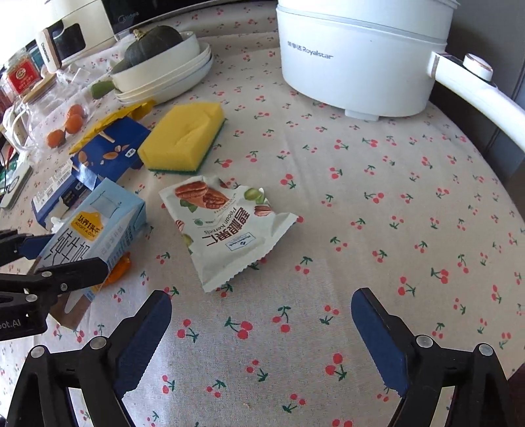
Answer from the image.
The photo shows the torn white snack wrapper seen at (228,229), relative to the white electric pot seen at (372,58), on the left.
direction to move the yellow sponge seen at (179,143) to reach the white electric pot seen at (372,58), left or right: right
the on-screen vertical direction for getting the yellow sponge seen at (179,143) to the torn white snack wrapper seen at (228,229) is down
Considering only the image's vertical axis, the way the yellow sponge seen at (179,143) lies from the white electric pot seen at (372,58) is down.
